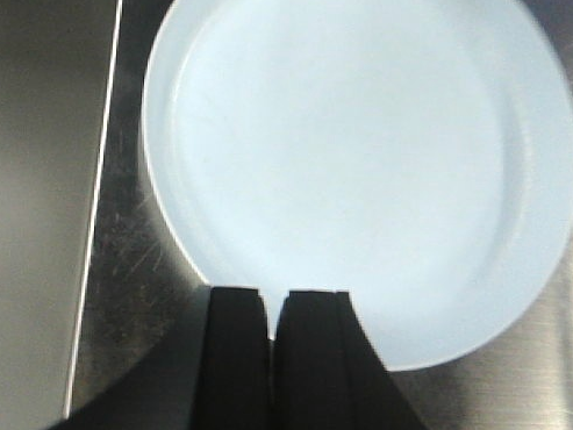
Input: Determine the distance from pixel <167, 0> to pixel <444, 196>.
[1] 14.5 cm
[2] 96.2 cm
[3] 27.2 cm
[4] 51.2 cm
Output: 1
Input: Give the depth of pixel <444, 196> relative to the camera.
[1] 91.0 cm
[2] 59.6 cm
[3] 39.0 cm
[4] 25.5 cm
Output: 4
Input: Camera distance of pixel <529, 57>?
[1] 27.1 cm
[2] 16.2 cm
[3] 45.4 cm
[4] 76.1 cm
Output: 1
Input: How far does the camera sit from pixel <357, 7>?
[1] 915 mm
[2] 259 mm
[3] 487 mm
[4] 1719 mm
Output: 2
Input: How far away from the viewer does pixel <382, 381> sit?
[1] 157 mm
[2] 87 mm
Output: 2
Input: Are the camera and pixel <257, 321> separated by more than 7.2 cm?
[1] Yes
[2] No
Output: 1
